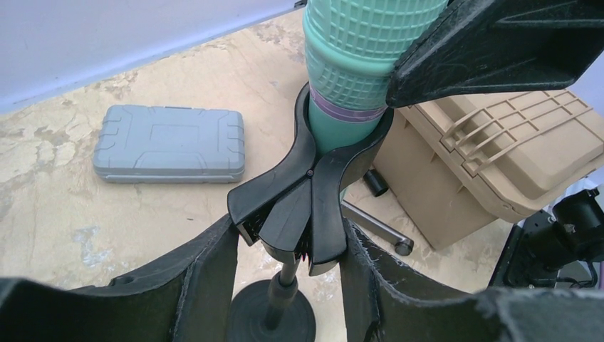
How big is the grey case @ <164, 144> along its longest side? Roughly is fine.
roughly 19 centimeters
Tell me the distance between the camera and the grey case @ <164, 144>. Roughly is fine.
roughly 43 centimeters
